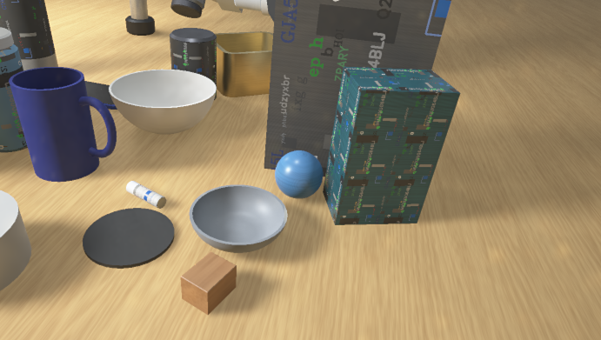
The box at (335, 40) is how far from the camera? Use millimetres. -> The depth is 461 mm.
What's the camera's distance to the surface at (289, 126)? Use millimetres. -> 518 mm, roughly.
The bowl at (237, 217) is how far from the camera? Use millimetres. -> It's 454 mm away.
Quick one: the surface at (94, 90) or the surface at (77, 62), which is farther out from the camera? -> The surface at (77, 62) is the more distant one.
